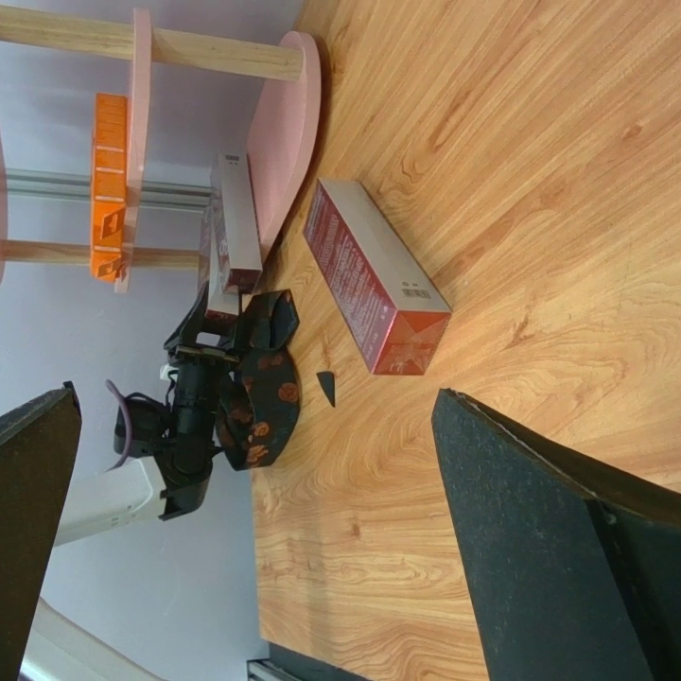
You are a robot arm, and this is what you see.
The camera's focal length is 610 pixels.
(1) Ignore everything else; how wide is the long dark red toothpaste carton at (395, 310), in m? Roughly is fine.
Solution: Looks like 0.07 meters.
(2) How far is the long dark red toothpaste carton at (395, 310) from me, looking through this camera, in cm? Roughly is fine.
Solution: The camera is 38 centimeters from the long dark red toothpaste carton at (395, 310).
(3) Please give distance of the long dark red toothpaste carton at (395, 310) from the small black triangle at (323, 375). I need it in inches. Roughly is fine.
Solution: ~9 inches
